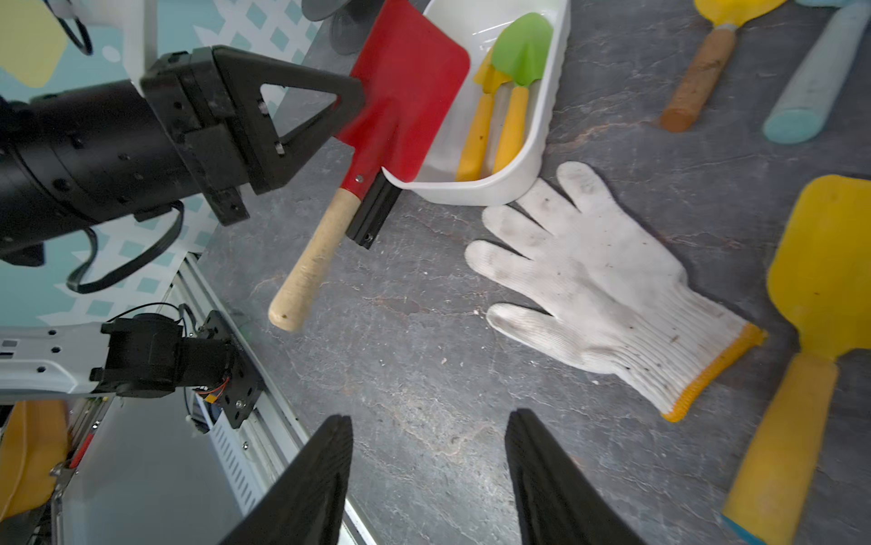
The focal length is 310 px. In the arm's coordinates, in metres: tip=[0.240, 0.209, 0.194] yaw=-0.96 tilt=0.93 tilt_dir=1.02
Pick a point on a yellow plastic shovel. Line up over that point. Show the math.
Yellow plastic shovel: pixel (787, 453)
Going straight down, the gripper lands at: (540, 407)
Offset right in the image ≈ 0.131 m
Offset up in the image ≈ -0.016 m
Image right, in the arm's axes = (cos(yaw), sin(yaw)) = (cos(-0.96), sin(-0.96)) = (0.574, -0.819)
Image up, in the arm's axes = (-sin(yaw), cos(yaw)) = (0.819, 0.574)
Move = offset right · image right + offset up · image up = 0.131 · (0.574, -0.819) + (-0.016) · (0.819, 0.574) = (0.062, -0.116) m
New position = tip + move = (0.240, 0.209) + (0.062, -0.116) = (0.302, 0.093) m
Distance to move = √(0.062² + (-0.116)²) = 0.132 m
Already lined up (within 0.02 m)? 0.132 ≥ 0.02, so no
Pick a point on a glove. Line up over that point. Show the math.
Glove: pixel (630, 324)
Going straight down, the gripper lands at: (540, 407)
Offset right in the image ≈ 0.073 m
Offset up in the image ≈ 0.055 m
Image right, in the arm's axes = (cos(yaw), sin(yaw)) = (cos(-0.96), sin(-0.96)) = (0.574, -0.819)
Image up, in the arm's axes = (-sin(yaw), cos(yaw)) = (0.819, 0.574)
Move = offset right · image right + offset up · image up = 0.073 · (0.574, -0.819) + 0.055 · (0.819, 0.574) = (0.087, -0.028) m
New position = tip + move = (0.240, 0.209) + (0.087, -0.028) = (0.327, 0.181) m
Distance to move = √(0.087² + (-0.028)²) = 0.091 m
Already lined up (within 0.02 m)? 0.091 ≥ 0.02, so no
